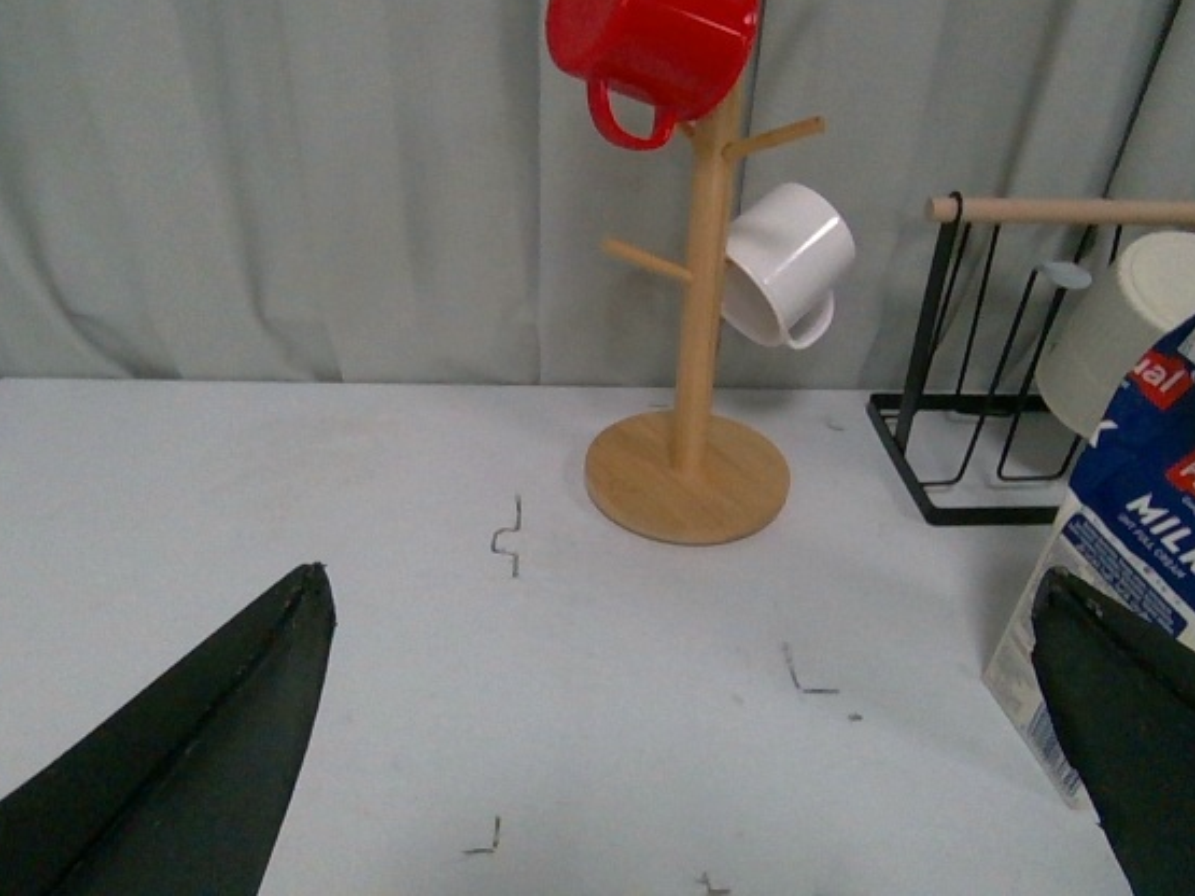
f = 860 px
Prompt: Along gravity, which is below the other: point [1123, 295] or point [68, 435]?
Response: point [68, 435]

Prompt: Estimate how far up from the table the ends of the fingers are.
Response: approximately 258 millimeters

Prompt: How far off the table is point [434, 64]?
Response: approximately 236 millimeters

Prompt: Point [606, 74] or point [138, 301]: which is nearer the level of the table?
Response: point [138, 301]

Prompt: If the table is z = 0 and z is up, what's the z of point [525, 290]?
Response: approximately 88 millimeters

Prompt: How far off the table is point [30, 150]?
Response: approximately 182 millimeters

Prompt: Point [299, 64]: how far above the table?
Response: approximately 237 millimeters

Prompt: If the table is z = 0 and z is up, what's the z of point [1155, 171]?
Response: approximately 179 millimeters

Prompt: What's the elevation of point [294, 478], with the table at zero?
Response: approximately 0 millimeters

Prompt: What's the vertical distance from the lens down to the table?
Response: approximately 329 millimeters

